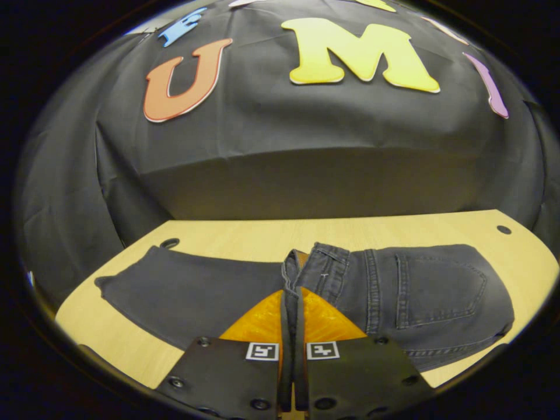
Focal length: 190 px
farther one between the spot at column 308, row 327 and the spot at column 191, row 186: The spot at column 191, row 186.
est. distance the spot at column 383, row 158 to the spot at column 341, row 216: 22.6 centimetres.
the spot at column 383, row 158 camera distance: 38.6 centimetres.
